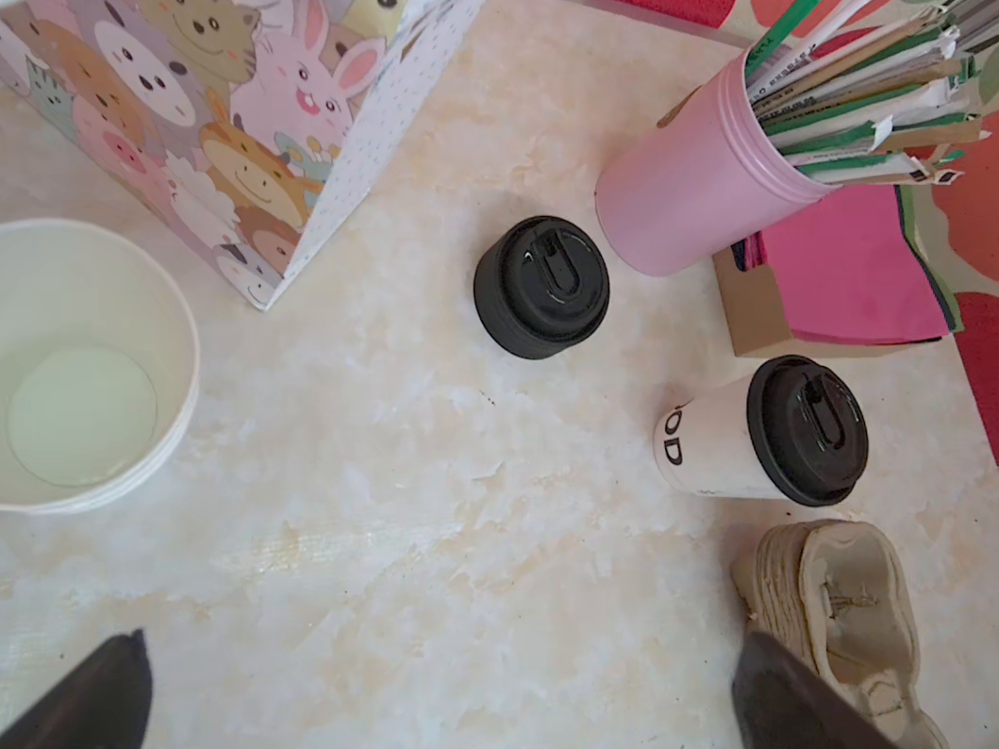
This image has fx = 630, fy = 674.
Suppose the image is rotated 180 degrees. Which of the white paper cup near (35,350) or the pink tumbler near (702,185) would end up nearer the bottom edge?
the pink tumbler
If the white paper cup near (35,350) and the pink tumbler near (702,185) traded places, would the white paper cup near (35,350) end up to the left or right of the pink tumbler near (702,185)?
right
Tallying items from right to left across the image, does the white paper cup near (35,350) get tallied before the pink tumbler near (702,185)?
no
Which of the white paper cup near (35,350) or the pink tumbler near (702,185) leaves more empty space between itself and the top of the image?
the white paper cup
